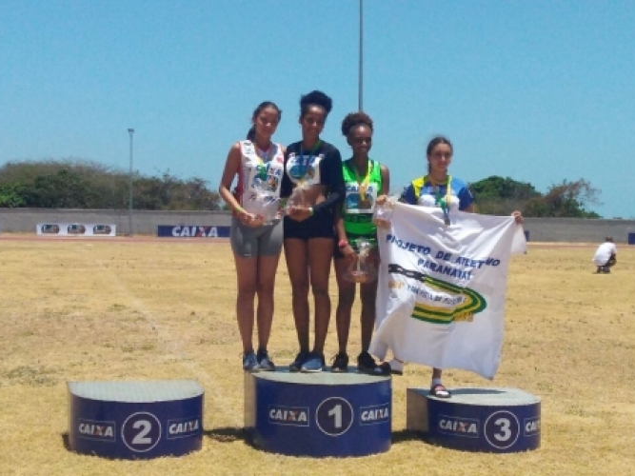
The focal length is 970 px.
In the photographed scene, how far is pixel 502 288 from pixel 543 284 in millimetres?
15449

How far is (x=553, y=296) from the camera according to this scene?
19015mm

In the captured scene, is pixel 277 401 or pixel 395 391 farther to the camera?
pixel 395 391

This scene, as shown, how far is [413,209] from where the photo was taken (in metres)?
7.15

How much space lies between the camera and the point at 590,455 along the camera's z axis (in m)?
6.75

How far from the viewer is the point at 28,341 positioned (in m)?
12.0

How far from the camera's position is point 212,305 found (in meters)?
16.6

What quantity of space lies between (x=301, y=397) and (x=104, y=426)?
4.27ft

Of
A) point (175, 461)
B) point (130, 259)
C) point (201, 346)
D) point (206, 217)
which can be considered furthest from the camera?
point (206, 217)

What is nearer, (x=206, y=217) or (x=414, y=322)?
(x=414, y=322)

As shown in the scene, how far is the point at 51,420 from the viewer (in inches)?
298

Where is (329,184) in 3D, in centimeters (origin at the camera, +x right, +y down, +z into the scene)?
(9, -39, 703)

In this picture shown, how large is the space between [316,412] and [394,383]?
3214 mm

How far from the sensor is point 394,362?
736 centimetres

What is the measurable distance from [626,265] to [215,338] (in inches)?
873

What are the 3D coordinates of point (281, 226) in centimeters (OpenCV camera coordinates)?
(-27, -9, 719)

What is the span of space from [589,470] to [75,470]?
10.9 ft

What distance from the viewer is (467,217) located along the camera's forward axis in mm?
7227

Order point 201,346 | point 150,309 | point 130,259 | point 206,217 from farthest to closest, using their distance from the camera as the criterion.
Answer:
1. point 206,217
2. point 130,259
3. point 150,309
4. point 201,346

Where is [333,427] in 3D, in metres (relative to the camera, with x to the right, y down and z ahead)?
(0.11, 1.27, 6.47)

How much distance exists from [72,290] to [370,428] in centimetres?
1318

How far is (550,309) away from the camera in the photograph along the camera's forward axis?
16397 millimetres
